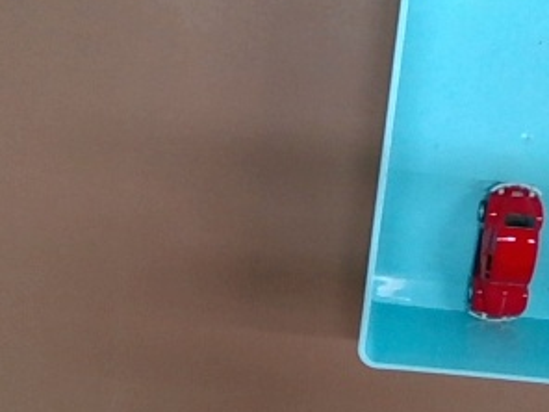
(1) Suppose the image is mirrored so that its top and bottom trade places. Is the car then on the left or right side?
Solution: Right.
(2) Does the left side of the frame lie nearer to the car than the right side does?
Solution: No.
